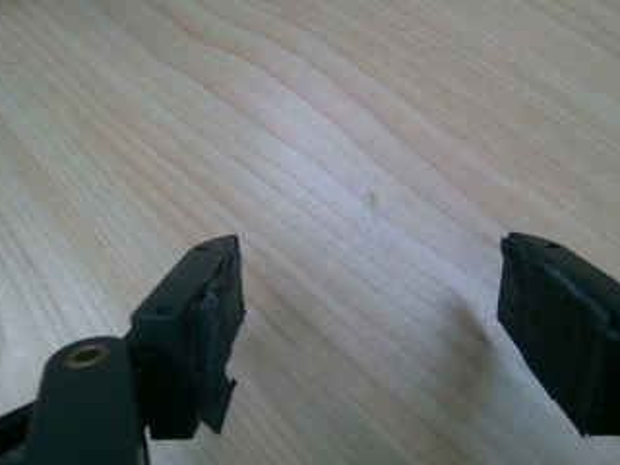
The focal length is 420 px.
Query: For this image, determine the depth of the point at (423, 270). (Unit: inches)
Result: It's roughly 4.7 in from the lens.
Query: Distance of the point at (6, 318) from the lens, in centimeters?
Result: About 11.5 cm from the camera.
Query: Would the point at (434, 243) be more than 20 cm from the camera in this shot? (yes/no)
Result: No
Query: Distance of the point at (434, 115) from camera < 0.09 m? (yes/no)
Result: No
